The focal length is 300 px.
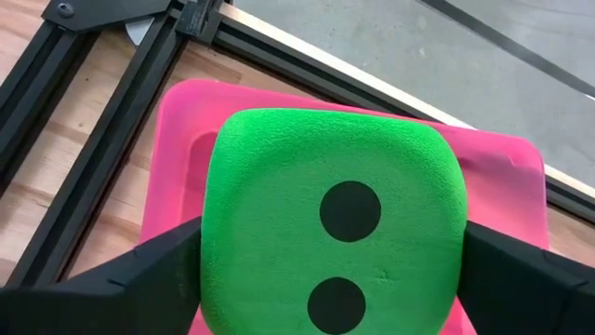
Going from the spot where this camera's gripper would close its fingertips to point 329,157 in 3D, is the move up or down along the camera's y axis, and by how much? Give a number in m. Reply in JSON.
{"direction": "up", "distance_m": 0.022}

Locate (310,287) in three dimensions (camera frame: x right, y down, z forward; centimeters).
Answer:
(0.3, 3.2, 8.3)

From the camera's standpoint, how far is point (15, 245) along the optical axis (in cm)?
18.4

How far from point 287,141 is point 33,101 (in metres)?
0.198

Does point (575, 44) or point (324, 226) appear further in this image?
point (575, 44)

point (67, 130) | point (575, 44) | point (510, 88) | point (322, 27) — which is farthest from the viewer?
point (575, 44)

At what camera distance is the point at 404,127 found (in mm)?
82

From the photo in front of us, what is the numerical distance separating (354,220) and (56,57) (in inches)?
8.69

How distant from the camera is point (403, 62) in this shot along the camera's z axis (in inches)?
51.92

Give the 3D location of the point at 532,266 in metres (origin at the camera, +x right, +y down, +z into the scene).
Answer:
(0.052, 0.021, 0.066)

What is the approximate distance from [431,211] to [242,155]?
54 mm

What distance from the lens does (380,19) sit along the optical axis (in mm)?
1326

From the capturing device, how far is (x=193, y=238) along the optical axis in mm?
85

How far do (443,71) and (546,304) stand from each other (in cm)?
152.1

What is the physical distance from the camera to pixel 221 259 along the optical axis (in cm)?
8.1

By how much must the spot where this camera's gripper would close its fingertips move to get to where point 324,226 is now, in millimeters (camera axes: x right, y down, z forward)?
(-3, -4, -28)

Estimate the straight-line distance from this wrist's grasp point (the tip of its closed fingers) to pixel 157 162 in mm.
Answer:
97

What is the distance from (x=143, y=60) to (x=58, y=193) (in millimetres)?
100

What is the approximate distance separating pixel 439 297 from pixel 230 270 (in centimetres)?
5.9

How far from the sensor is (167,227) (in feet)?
0.658

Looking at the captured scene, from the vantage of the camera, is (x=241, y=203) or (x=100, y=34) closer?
(x=241, y=203)

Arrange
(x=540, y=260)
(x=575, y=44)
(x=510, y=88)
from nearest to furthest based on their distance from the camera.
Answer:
(x=540, y=260) → (x=510, y=88) → (x=575, y=44)

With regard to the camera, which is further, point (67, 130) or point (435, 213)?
point (67, 130)

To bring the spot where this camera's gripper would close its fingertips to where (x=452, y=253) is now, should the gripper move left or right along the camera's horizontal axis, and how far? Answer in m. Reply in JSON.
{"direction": "right", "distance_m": 0.033}

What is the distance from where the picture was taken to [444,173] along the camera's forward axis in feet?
0.270

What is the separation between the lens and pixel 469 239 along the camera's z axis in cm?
8.6

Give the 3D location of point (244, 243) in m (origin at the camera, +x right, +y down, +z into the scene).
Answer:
(-0.015, 0.020, 0.081)
